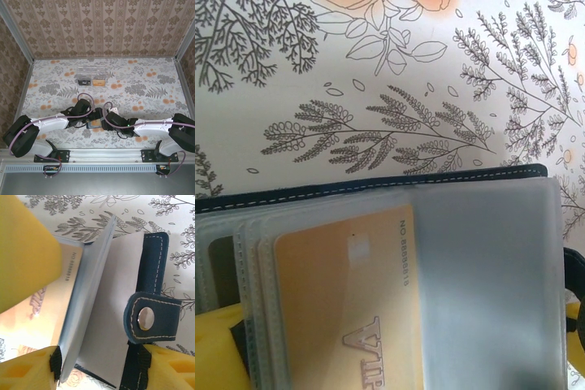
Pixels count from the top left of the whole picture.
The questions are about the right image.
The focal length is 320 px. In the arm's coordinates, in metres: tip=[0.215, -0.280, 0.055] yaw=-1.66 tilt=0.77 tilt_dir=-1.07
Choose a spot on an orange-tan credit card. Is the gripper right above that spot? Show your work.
Orange-tan credit card: at (343, 293)
Spot straight below the gripper: (386, 288)
Gap right in the picture ~ -0.018 m
Gap up in the picture ~ 0.003 m
Picture right, in the arm's axes = (cos(yaw), sin(yaw)) = (cos(-1.66), sin(-1.66)) = (-0.089, -0.996)
Picture up, in the arm's axes = (-sin(yaw), cos(yaw)) = (0.996, -0.089)
Move = gap right * picture right + gap up * picture up = -0.018 * (-0.089, -0.996) + 0.003 * (0.996, -0.089) = (0.005, 0.018) m
New position = tip + move = (0.215, -0.280) + (0.005, 0.018) = (0.220, -0.262) m
Distance to move = sqrt(0.005**2 + 0.018**2) = 0.019 m
Lined up (within 0.02 m)? 0.019 < 0.02, so yes
